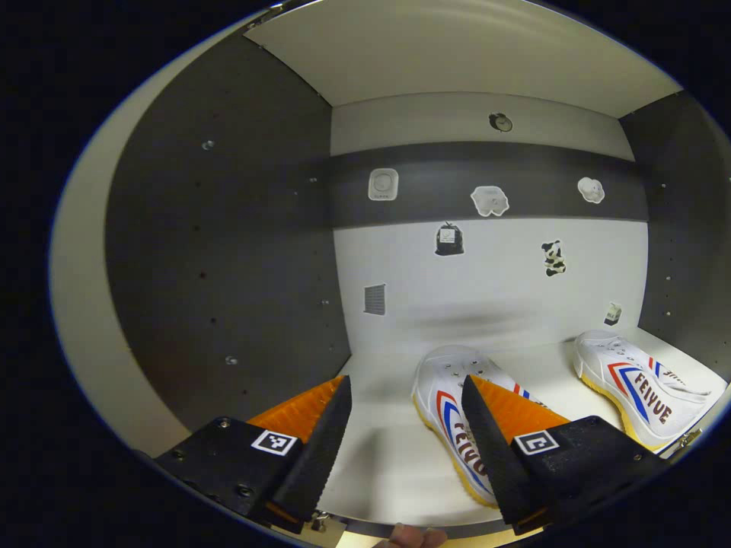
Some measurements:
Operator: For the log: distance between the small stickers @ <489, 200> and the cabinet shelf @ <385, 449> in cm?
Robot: approximately 36.7 cm
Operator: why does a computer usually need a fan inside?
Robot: it moves hot air away so the parts don't overheat.
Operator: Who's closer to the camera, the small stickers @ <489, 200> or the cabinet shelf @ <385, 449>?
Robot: the cabinet shelf
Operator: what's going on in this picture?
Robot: a gripper with black and orange fingers is reaching into a cabinet-like space that has a pair of white sneakers on the bottom and stickers on the back wall.
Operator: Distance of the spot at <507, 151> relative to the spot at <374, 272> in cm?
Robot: approximately 29.9 cm
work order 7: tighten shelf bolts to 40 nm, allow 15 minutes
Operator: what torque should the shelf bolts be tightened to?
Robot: they should be tightened to 40 nm.
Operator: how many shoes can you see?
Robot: there are two shoes.
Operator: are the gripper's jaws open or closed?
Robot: they're open
